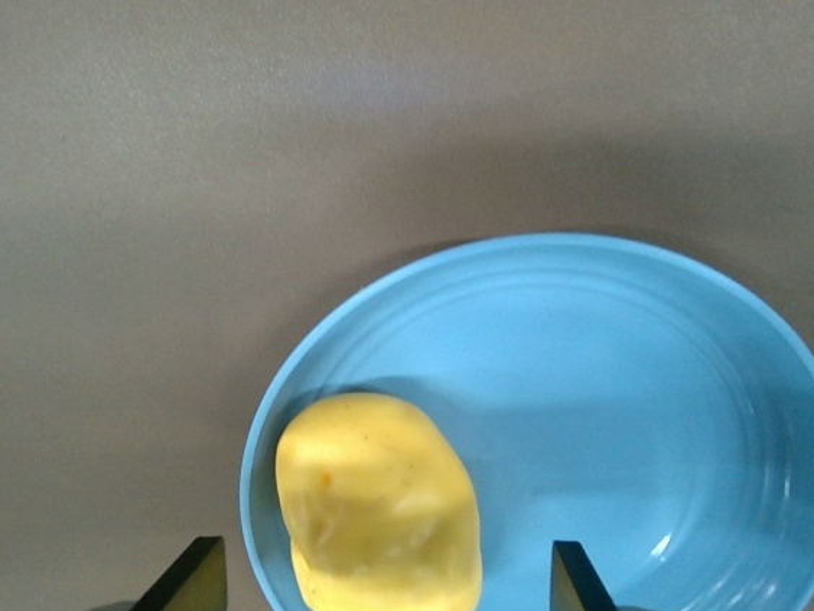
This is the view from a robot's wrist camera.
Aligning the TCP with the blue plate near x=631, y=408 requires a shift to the right.
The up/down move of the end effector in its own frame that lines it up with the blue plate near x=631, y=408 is 1.4 inches up.
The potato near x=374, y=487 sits 1.0 inches from the gripper's fingertips.
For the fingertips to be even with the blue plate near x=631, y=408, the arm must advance 1.1 inches.
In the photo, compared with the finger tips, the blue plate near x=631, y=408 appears higher.
